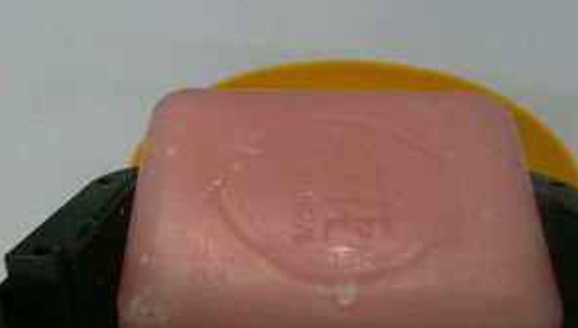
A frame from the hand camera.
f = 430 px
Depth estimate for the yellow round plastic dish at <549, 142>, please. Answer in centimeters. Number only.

11.9

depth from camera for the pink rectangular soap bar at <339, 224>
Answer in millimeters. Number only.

75

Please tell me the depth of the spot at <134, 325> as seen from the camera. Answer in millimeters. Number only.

69

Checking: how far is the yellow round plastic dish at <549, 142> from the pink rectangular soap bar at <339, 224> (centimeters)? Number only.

8.0

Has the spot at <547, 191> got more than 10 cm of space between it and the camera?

No

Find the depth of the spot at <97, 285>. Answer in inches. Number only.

2.8

